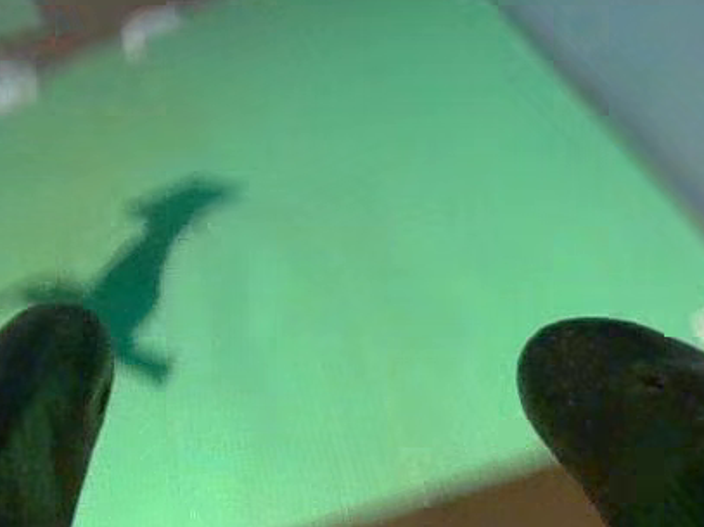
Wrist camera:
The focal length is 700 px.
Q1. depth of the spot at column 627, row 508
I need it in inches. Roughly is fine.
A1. Roughly 3 in

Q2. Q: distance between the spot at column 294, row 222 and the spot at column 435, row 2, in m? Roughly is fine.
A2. Roughly 0.24 m

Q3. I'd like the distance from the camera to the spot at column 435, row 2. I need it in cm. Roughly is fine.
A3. Roughly 54 cm

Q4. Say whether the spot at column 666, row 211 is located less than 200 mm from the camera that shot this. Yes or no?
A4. No

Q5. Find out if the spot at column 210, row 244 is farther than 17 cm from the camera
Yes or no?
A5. Yes

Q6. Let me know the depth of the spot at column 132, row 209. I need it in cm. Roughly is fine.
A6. Roughly 45 cm

